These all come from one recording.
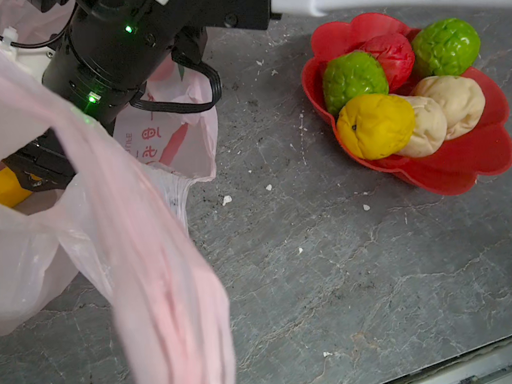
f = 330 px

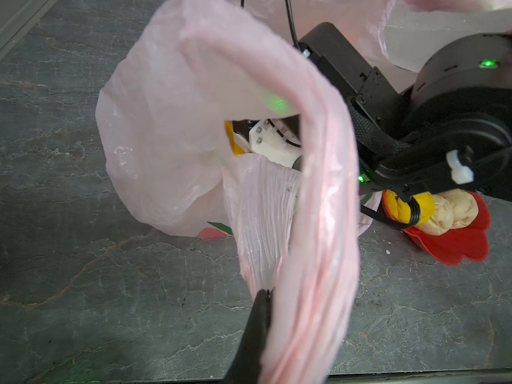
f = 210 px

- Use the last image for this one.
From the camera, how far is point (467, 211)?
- 34.9 cm
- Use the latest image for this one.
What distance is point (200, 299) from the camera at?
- 27.3 cm
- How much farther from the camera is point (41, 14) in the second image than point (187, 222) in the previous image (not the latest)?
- 5.4 cm
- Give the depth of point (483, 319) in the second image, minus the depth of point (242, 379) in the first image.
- 5.6 cm
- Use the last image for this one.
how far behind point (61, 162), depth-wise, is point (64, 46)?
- 7.3 cm
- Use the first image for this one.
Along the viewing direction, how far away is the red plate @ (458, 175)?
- 40.7 cm
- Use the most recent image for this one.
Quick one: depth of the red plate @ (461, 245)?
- 35.2 cm
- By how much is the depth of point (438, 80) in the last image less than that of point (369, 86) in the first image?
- 29.9 cm
